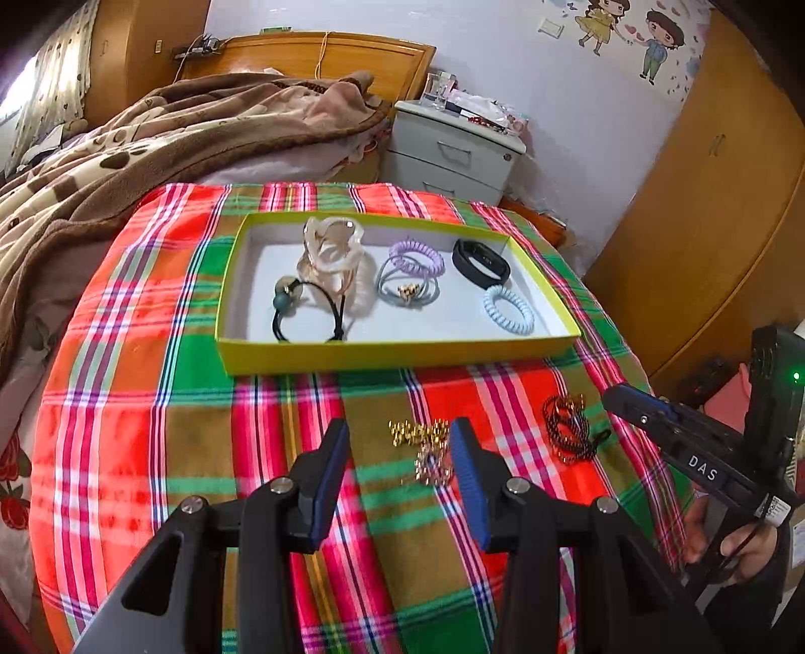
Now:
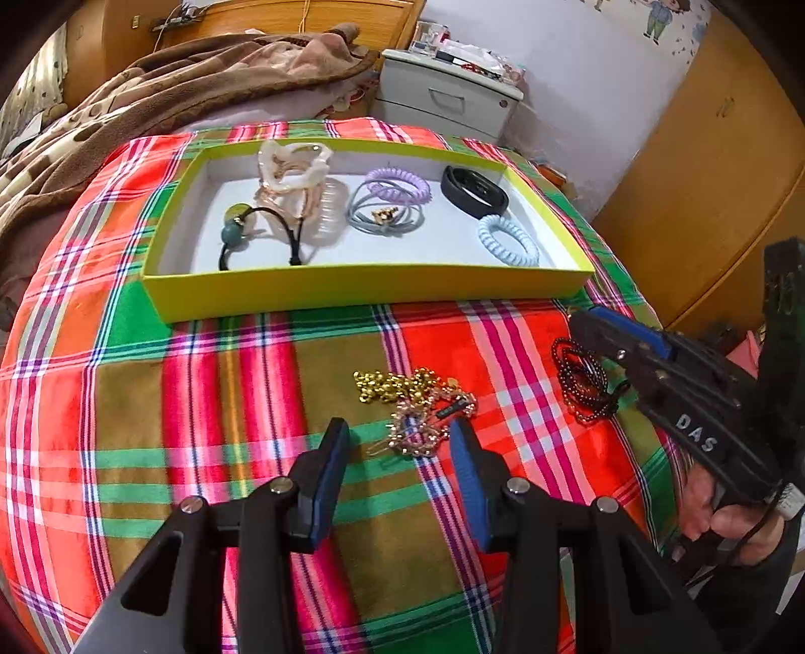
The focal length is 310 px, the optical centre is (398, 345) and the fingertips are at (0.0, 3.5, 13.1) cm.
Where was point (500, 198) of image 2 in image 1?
[503, 268]
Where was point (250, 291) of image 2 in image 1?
[308, 357]
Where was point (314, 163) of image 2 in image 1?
[351, 244]
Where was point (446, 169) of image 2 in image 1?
[457, 242]
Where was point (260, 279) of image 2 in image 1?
[316, 351]
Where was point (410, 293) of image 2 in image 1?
[430, 360]
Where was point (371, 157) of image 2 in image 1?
[393, 229]
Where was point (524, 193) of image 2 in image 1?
[523, 262]
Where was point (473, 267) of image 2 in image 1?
[480, 342]
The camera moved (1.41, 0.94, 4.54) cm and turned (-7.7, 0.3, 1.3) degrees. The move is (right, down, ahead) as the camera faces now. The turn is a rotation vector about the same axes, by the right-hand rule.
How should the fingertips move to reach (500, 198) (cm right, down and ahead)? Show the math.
Same point in image 1: (503, 268)
Lens distortion: too large to triangulate
Depth by eye ≈ 24.8 cm
Right of the camera ≈ 9.3 cm
Down from the camera ≈ -13.4 cm
Offset = (right, down, depth) − fingertips = (9.3, -13.4, 24.8) − (0.0, 3.5, 13.1) = (9.3, -16.9, 11.7) cm
If I closed now, would that point be between the fingertips? no
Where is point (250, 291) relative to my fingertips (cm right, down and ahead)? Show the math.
Same point in image 1: (308, 357)
Lens distortion: too large to triangulate
Depth by eye ≈ 12.6 cm
Right of the camera ≈ -6.6 cm
Down from the camera ≈ -2.5 cm
Offset = (right, down, depth) − fingertips = (-6.6, -2.5, 12.6) − (0.0, 3.5, 13.1) = (-6.6, -6.0, -0.5) cm
If I closed now, would that point be between the fingertips? no
